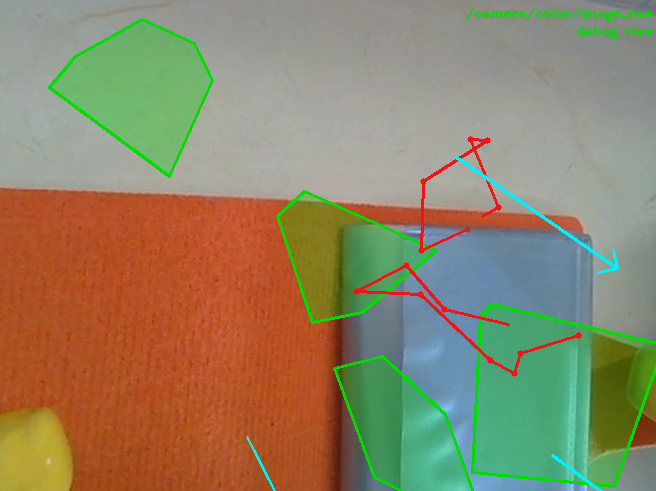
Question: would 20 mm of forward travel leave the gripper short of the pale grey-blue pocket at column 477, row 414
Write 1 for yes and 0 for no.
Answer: 1

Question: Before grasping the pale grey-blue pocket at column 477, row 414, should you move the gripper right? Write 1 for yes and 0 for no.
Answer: 1

